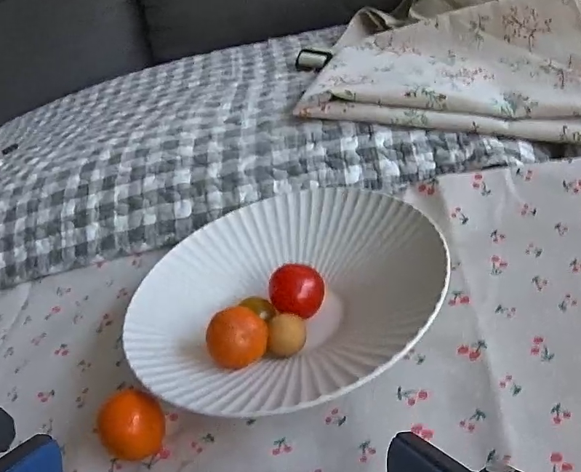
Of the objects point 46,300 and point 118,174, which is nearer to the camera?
point 46,300

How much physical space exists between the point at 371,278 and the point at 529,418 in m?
0.14

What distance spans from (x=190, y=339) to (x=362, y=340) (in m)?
0.12

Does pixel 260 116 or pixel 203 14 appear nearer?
pixel 260 116

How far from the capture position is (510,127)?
17.01 inches

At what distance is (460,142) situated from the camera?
1.452 ft

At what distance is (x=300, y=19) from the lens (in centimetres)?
85.2

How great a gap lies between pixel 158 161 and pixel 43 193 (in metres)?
0.14

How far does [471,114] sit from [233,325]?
0.29m

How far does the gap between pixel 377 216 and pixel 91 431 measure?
0.814 ft

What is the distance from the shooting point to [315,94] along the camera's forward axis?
49.9 centimetres

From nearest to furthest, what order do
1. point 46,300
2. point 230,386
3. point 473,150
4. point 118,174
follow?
1. point 230,386
2. point 473,150
3. point 46,300
4. point 118,174

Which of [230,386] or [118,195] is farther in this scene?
[118,195]

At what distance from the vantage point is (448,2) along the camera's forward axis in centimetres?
62.5

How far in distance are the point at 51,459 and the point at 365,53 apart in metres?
0.58

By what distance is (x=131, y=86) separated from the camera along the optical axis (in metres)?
0.84

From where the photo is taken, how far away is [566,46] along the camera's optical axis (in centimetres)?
48.2

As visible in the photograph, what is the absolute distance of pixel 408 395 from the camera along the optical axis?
292mm

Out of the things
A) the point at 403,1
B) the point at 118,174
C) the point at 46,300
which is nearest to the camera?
the point at 46,300

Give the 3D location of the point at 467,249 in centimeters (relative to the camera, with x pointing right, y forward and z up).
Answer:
(12.8, 38.0, -0.7)

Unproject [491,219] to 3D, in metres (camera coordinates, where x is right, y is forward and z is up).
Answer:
(0.152, 0.392, 0.016)

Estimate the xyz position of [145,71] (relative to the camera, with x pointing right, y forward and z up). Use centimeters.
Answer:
(-24.7, 90.3, 29.4)

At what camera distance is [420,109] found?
0.47 meters
